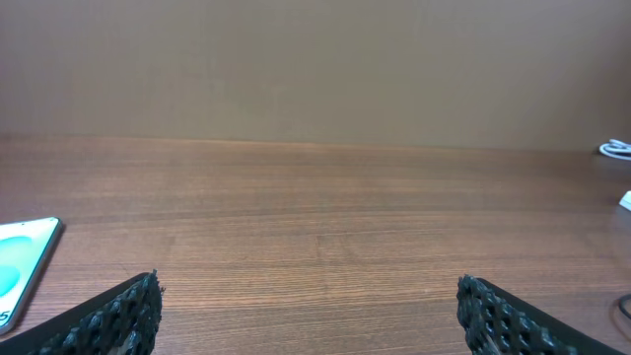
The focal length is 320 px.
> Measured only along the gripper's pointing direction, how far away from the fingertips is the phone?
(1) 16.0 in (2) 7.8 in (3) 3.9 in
(2)
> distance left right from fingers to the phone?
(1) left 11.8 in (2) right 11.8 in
(1)
